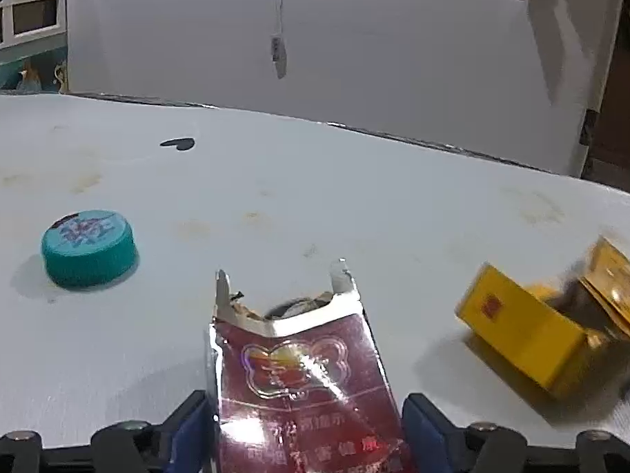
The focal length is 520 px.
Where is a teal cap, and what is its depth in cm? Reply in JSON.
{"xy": [86, 248], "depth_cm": 22.9}
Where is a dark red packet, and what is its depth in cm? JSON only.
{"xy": [308, 416], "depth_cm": 13.4}
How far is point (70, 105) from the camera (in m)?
0.474
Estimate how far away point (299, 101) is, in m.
0.973
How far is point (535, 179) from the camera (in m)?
0.375
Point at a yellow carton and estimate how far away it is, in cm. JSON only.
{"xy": [588, 329], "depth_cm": 17.6}
